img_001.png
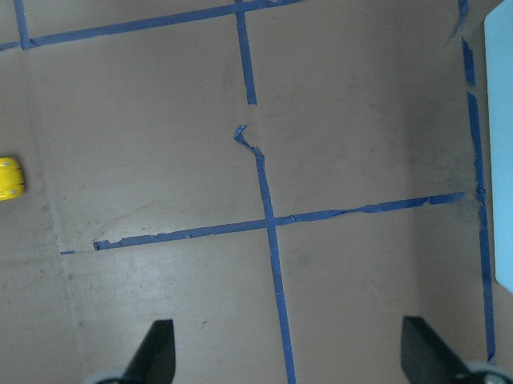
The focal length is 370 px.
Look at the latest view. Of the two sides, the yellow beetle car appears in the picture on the left.
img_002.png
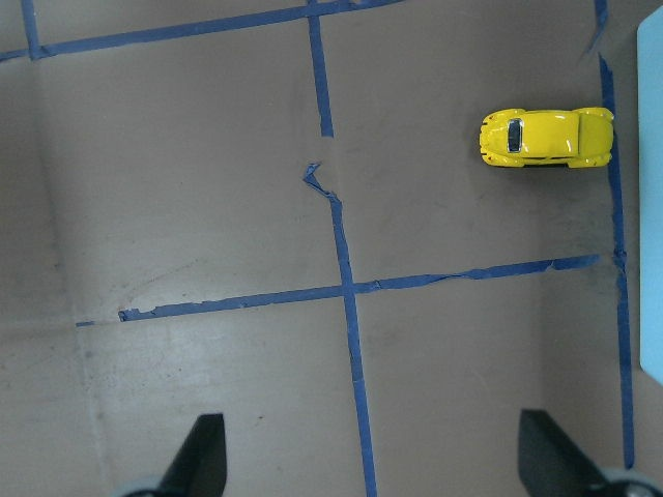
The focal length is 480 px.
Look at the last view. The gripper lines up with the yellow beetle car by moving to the right.
